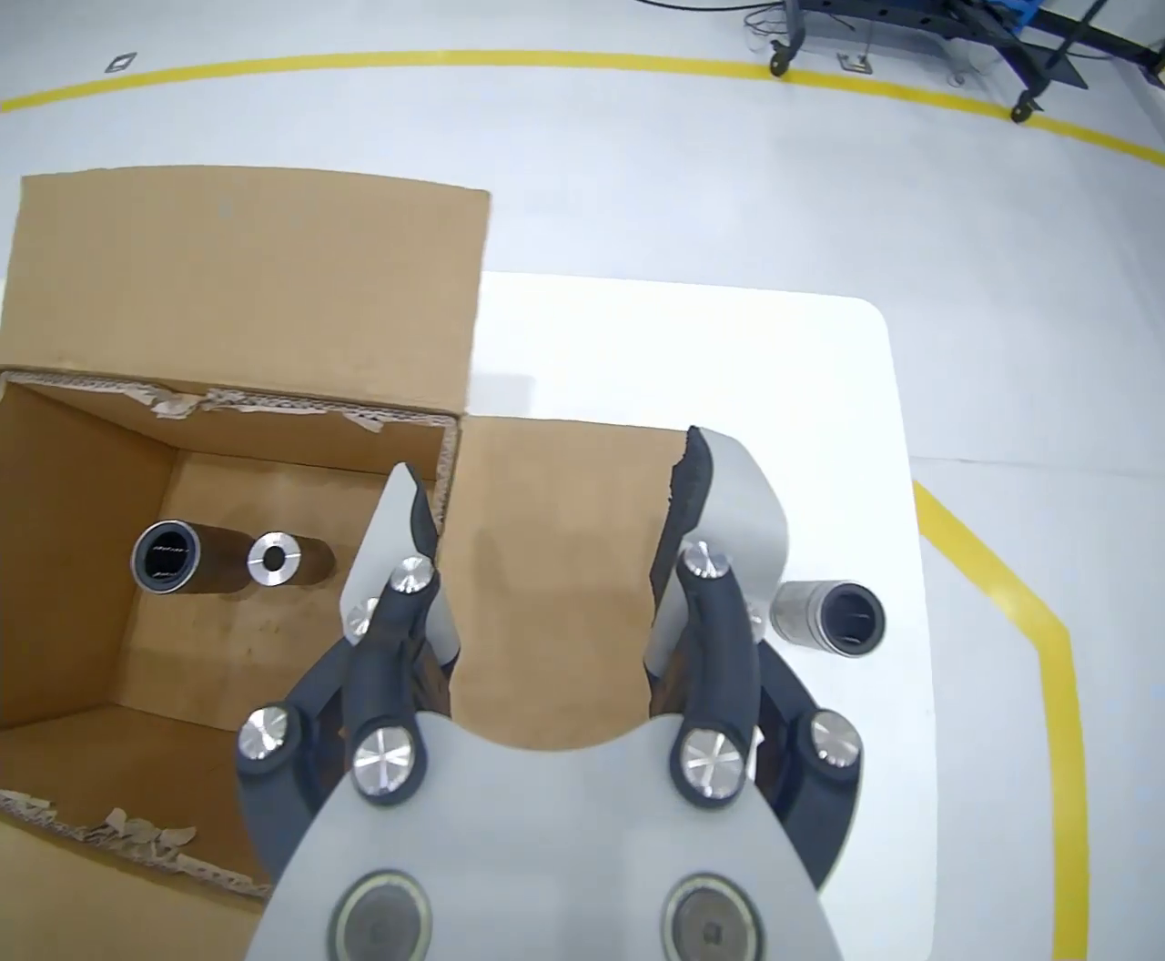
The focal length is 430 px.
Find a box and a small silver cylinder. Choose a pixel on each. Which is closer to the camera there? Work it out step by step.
Box: at (237, 348), depth ≈ 22.5 cm
Small silver cylinder: at (280, 559), depth ≈ 31.6 cm
Comparison: 22.5 < 31.6
Answer: box
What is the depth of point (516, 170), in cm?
129.1
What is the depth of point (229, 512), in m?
0.362
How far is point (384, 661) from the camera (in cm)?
7.2
